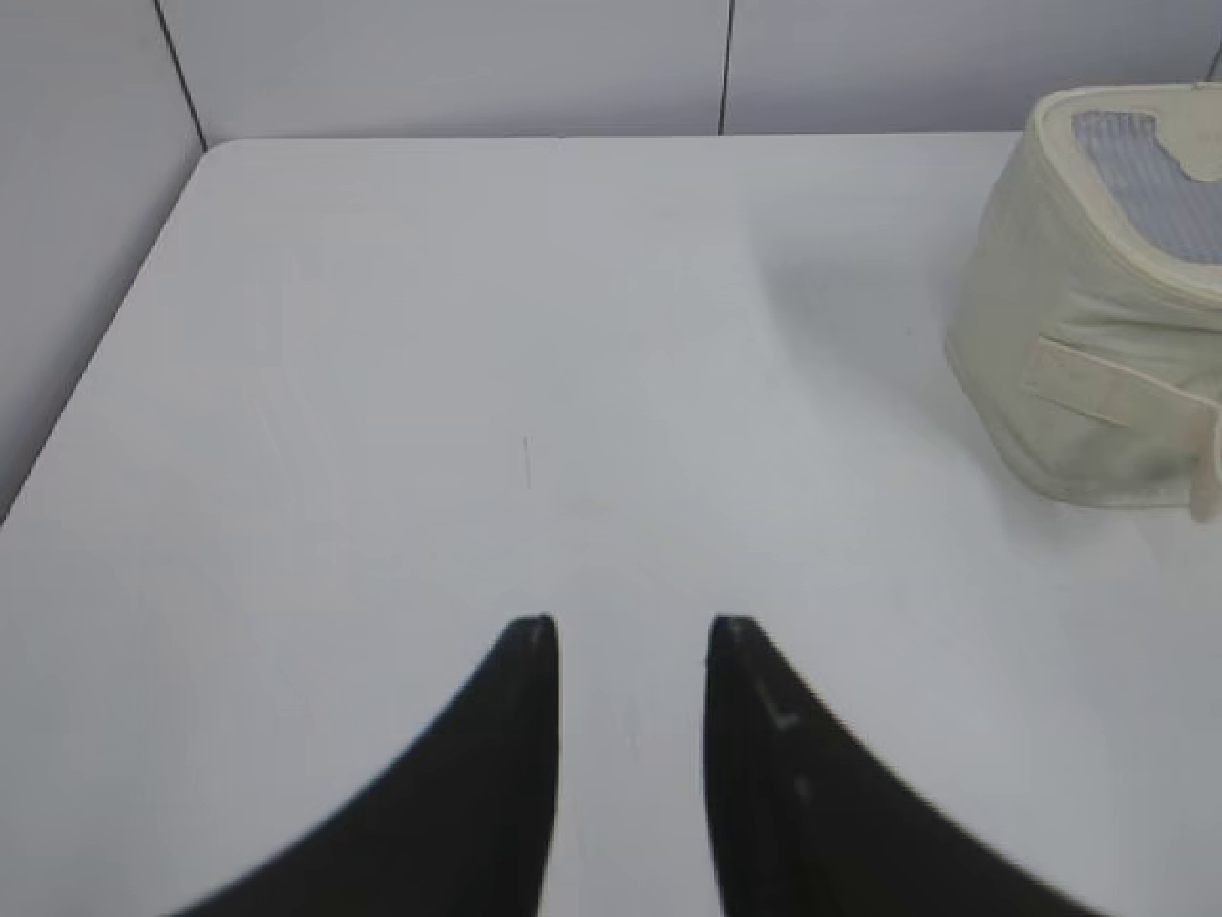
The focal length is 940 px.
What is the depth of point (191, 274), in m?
0.64
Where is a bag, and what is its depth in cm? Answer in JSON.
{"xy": [1083, 344], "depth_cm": 42.1}
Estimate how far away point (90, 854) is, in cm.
36.4
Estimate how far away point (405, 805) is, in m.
0.08
